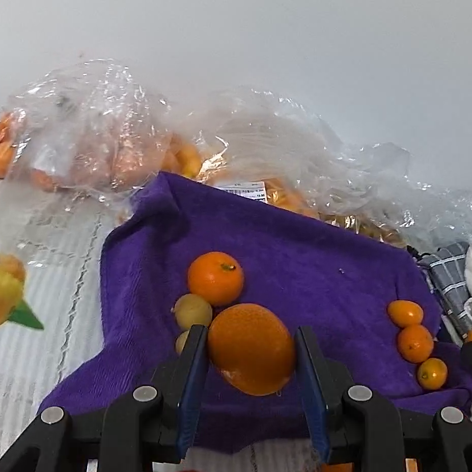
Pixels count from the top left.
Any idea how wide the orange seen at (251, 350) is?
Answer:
3.5 cm.
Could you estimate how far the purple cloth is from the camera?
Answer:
32.8 cm.
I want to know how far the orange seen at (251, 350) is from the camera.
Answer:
10.3 cm.
